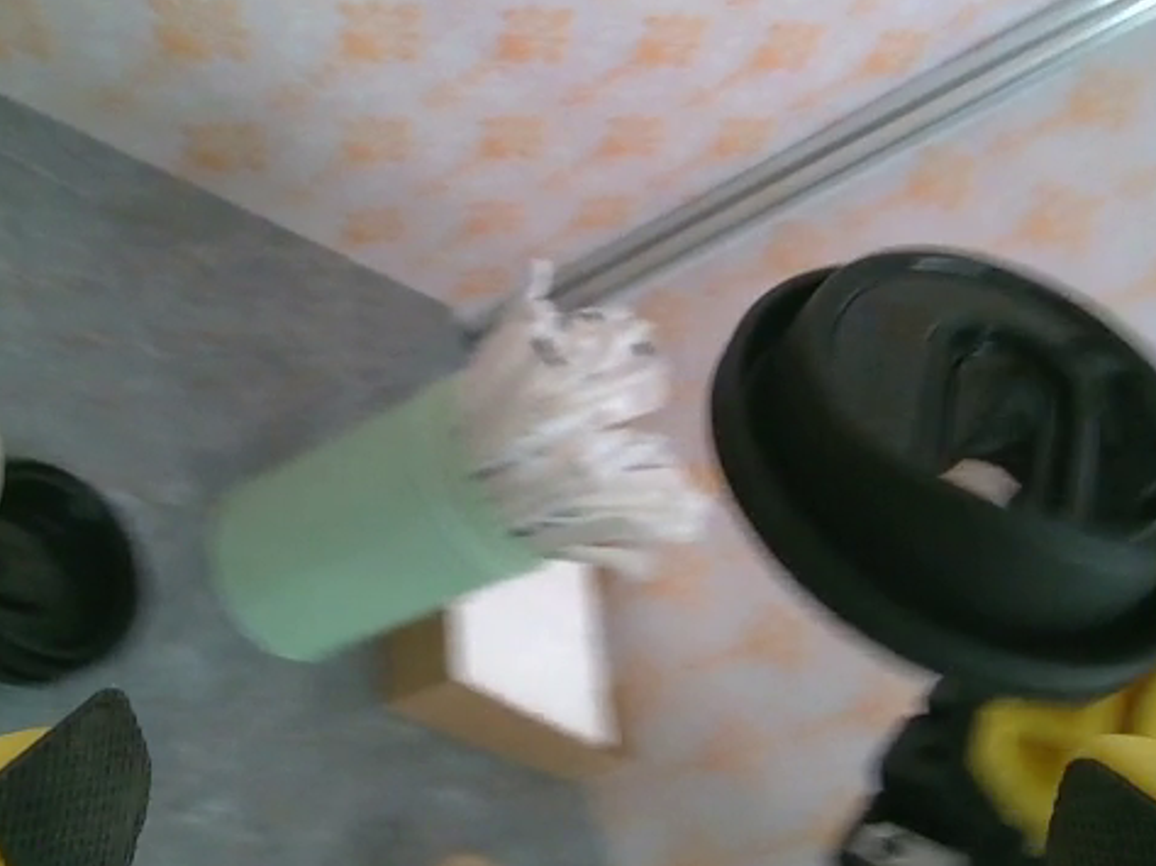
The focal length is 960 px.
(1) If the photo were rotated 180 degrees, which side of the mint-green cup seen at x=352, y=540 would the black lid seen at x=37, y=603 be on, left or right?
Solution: Right.
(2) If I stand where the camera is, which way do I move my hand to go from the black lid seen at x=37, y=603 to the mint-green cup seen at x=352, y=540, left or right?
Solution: Right.
